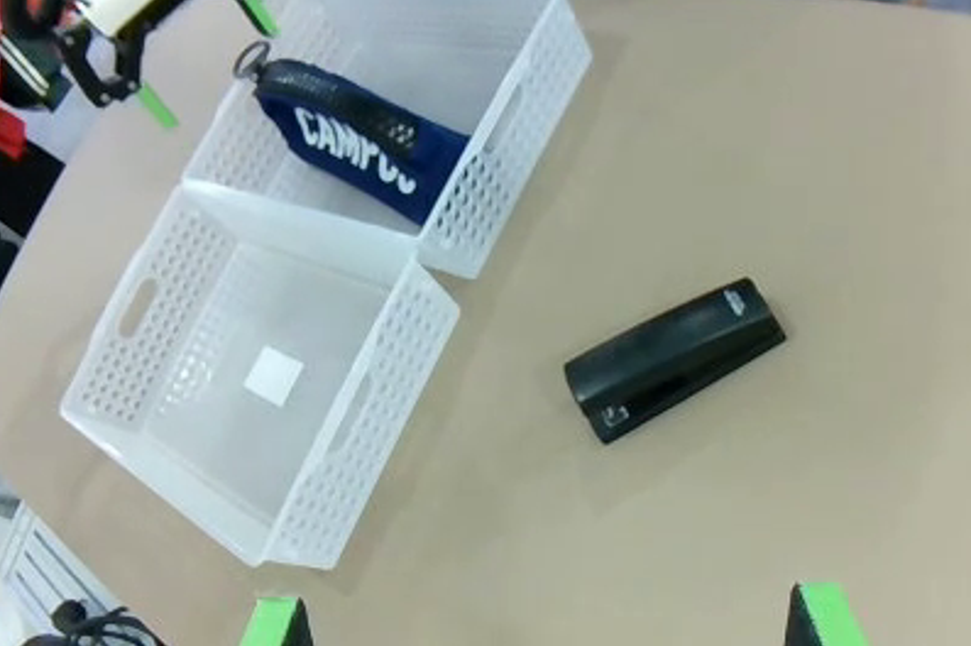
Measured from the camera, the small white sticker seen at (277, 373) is 646mm away.
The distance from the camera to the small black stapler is 456mm.
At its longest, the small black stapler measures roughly 111mm.
